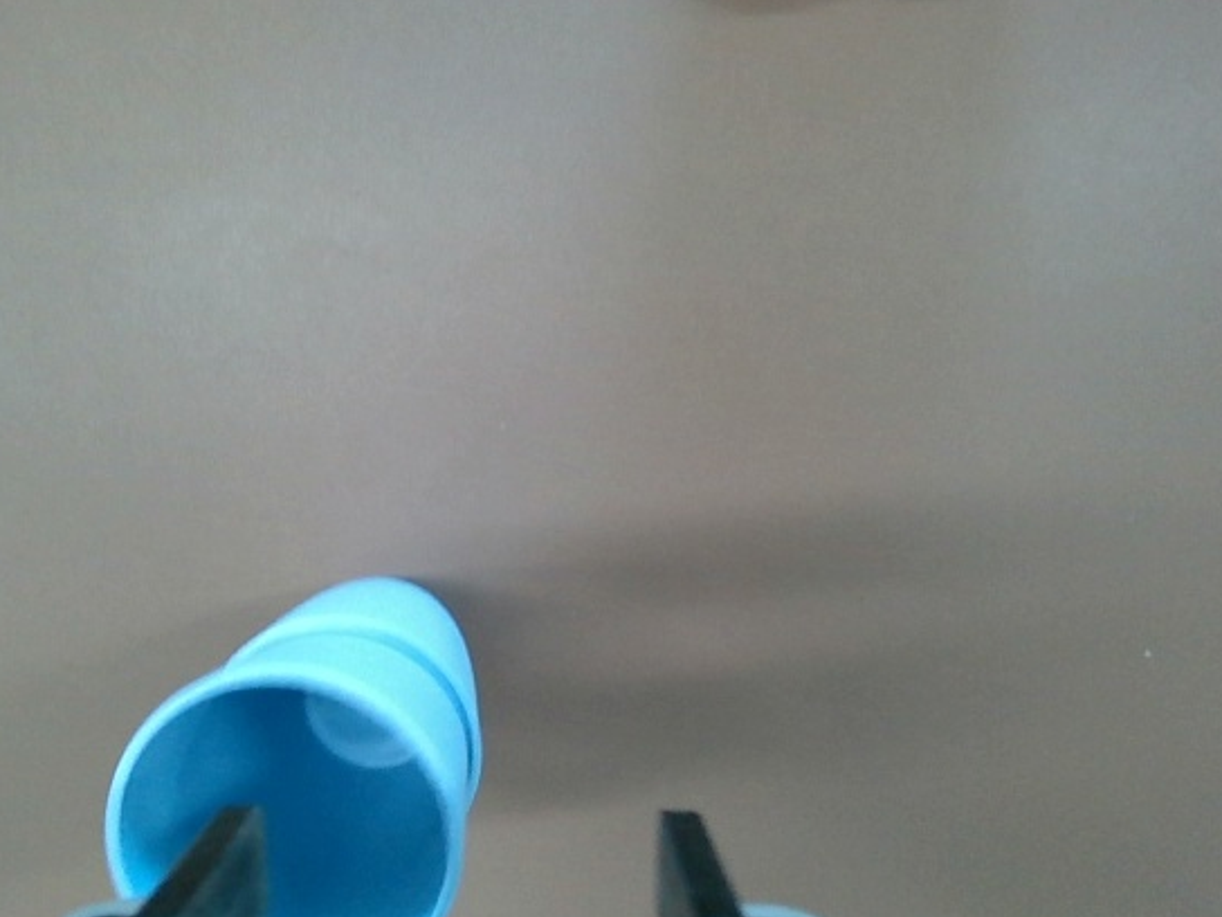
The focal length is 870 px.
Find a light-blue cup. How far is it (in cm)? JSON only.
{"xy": [335, 724], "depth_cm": 32.2}
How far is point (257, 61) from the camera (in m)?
0.306
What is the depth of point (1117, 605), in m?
0.347
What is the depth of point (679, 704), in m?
0.350
